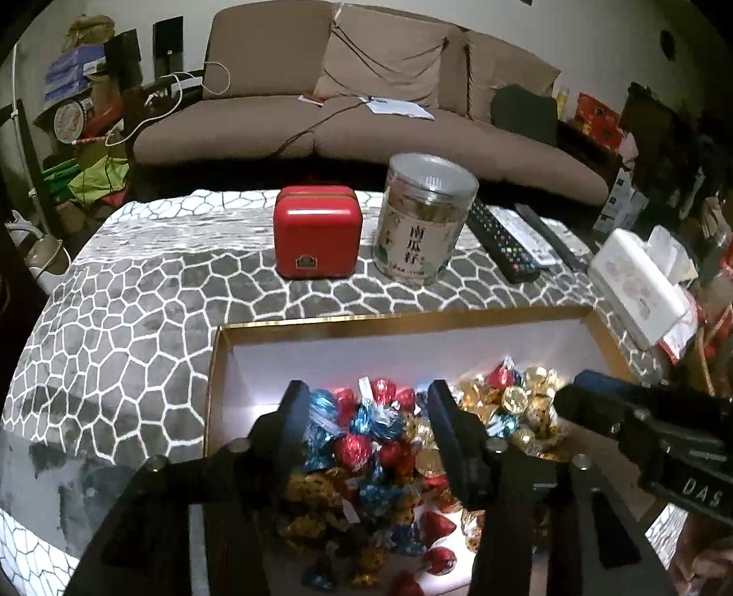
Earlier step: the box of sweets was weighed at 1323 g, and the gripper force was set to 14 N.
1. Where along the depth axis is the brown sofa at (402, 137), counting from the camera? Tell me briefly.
It's 719 mm away.
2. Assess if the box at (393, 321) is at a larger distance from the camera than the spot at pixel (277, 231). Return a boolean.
false
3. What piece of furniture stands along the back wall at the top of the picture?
A brown sofa
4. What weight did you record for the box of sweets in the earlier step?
The recorded weight was 1323 g.
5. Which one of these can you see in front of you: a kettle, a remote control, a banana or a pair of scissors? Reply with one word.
Remote
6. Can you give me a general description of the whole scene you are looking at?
You are looking at a living room table with a patterned cover, where an open box holds many foil-wrapped sweets. Behind the box are a small red case, a clear container with a label, a remote control and a tissue box. Further back there is a couch with cushions, with assorted household items piled at either side.
